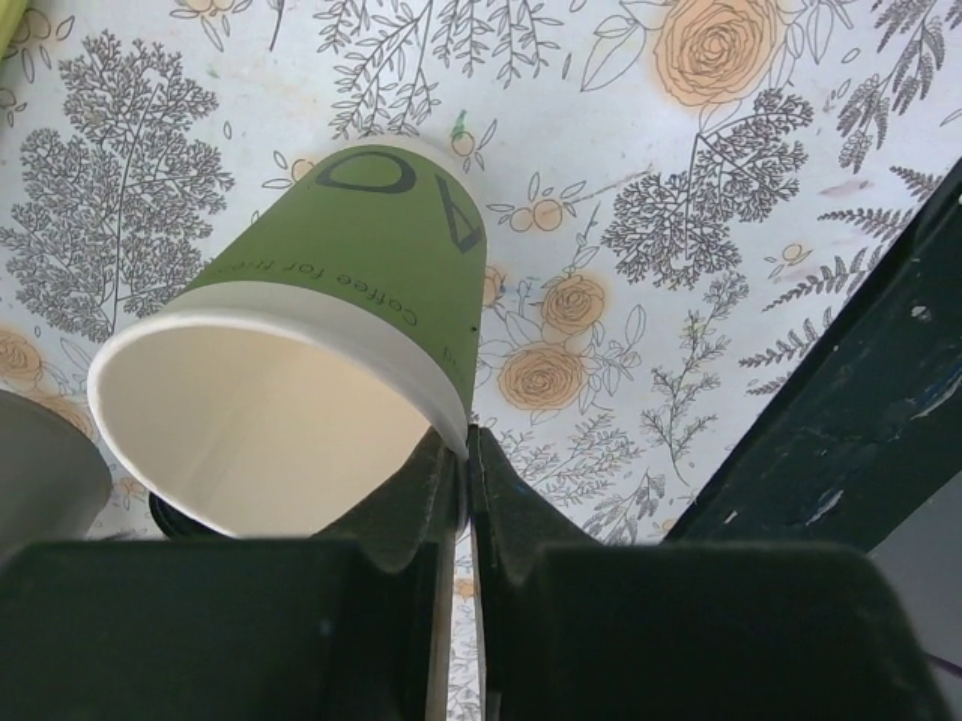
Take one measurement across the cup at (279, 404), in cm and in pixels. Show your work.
Actual span ≈ 11.1 cm
Endpoints: (166, 500), (483, 232)
Apparent span = √((483 − 166)² + (500 − 232)²) = 415 px
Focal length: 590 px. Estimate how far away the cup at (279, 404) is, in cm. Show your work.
Depth = focal length × actual span / apparent span = 590 × 11.1 / 415 = 15.8 cm
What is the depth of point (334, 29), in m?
0.186
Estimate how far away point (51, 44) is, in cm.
18.6
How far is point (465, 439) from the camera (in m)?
0.124
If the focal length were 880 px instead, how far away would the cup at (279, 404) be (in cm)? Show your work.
Depth = focal length × actual span / apparent span = 880 × 11.1 / 415 = 23.5 cm
